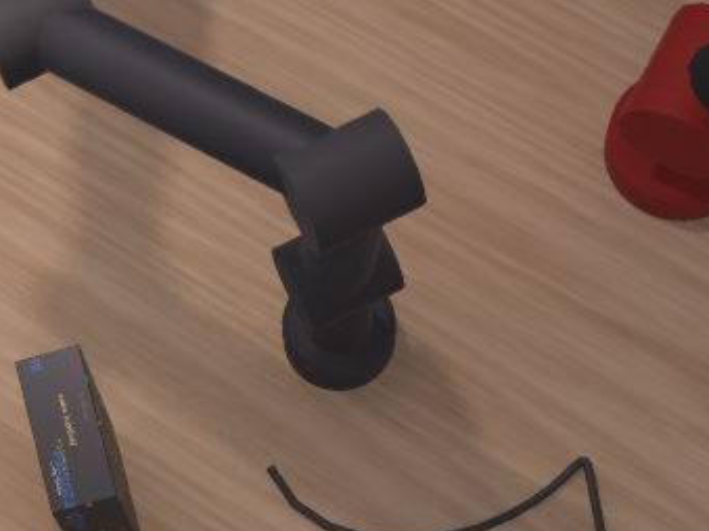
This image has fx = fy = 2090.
1. How much distance lies between pixel (x=643, y=139) and the box at (x=80, y=460), point to point?
1.3 ft
2. How far into the scene is the box at (x=80, y=460), counting from the camera?
3.7 ft
3. What distance separates pixel (x=47, y=440) from the camera?
3.7 ft
